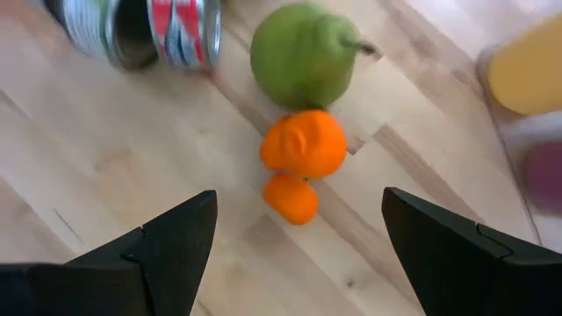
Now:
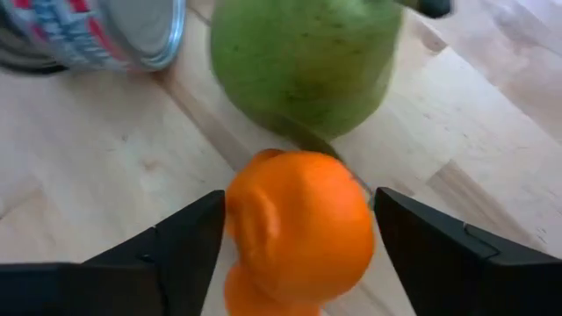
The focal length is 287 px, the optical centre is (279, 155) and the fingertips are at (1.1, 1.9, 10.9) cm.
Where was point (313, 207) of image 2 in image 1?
[322, 131]
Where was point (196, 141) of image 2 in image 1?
[234, 117]
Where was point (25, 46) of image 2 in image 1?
[135, 50]
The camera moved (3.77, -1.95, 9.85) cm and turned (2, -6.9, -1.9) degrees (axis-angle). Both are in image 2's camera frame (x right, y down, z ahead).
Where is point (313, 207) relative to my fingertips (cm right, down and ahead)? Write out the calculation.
In image 1: (322, 131)
Lens distortion: small
Without the rotation = (322, 131) rotated by (-2, 6.9, 1.9) degrees = (359, 143)
Parallax in y = 143 − 207 = -64 px
Pixels from centre = 143 − 155 = -12 px
Depth = (focal length × move down − pixels from centre × move ahead) ÷ parallax = (287 × (-1.95) − (-12) × 9.85) ÷ (-64) = (-559.65 − (-118.2)) ÷ (-64) = -441.45 ÷ (-64) = 6.9 cm
Right of the camera = (x − centre x) × depth ÷ focal length = (313 − 279) × 6.9 ÷ 287 = 0.8 cm
Down from the camera = (y − centre y) × depth ÷ focal length = (207 − 155) × 6.9 ÷ 287 = 1.3 cm
Offset = (right, down, depth) − fingertips = (0.8, 1.3, 6.9) − (1.1, 1.9, 10.9) = (-0.3, -0.6, -4.0) cm
If I closed now, would that point be between the fingertips? no
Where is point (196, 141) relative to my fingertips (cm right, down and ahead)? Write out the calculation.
In image 1: (234, 117)
Lens distortion: small
Without the rotation = (234, 117) rotated by (-2, 6.9, 1.9) degrees = (270, 127)
Parallax in x = 270 − 196 = 74 px
Pixels from centre = 270 − 279 = -9 px
Depth = (focal length × move right − pixels from centre × move ahead) ÷ parallax = (287 × 3.77 − (-9) × 9.85) ÷ 74 = (1081.99 − (-88.65)) ÷ 74 = 1170.64 ÷ 74 = 15.8 cm
Right of the camera = (x − centre x) × depth ÷ focal length = (196 − 279) × 15.8 ÷ 287 = -4.6 cm
Down from the camera = (y − centre y) × depth ÷ focal length = (141 − 155) × 15.8 ÷ 287 = -0.8 cm
Offset = (right, down, depth) − fingertips = (-4.6, -0.8, 15.8) − (1.1, 1.9, 10.9) = (-5.7, -2.7, 4.9) cm
If I closed now, would that point be between the fingertips? no
